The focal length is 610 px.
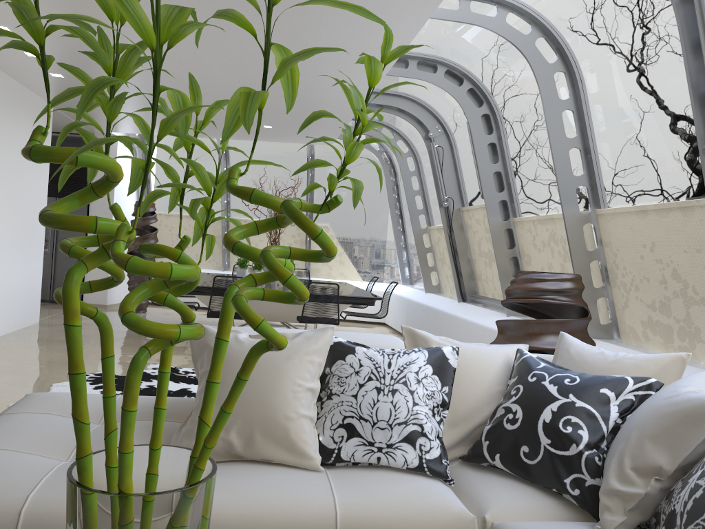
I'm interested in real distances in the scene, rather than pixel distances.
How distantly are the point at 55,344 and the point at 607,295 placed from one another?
222 inches

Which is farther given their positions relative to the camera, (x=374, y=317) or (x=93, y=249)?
(x=93, y=249)

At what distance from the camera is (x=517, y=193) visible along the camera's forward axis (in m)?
6.15

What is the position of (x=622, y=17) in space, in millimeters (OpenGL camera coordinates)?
(1742, 1595, -3945)

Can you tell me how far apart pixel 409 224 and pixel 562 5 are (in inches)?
254

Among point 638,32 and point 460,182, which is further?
point 460,182

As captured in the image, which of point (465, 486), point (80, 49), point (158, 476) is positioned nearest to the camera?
point (158, 476)

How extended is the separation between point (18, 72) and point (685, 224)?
6.51 metres

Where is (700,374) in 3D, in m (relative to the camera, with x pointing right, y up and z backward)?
(1.21, -0.38, -2.13)

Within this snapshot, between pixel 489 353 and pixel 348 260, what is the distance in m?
8.73

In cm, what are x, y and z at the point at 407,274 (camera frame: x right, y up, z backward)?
(102, -18, -1126)

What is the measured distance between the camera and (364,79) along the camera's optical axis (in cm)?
578

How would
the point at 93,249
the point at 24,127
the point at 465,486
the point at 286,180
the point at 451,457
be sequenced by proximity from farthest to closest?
1. the point at 286,180
2. the point at 93,249
3. the point at 24,127
4. the point at 451,457
5. the point at 465,486

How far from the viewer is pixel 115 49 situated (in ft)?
2.87

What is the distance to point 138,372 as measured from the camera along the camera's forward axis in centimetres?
75

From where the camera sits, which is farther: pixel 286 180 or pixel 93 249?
pixel 286 180

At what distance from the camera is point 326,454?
223 cm

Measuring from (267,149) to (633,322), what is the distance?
25.1 ft

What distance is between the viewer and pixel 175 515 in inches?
31.3

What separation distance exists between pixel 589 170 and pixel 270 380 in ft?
11.4

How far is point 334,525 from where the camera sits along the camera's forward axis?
1878mm

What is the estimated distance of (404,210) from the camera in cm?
1076

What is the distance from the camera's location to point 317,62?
5361 millimetres
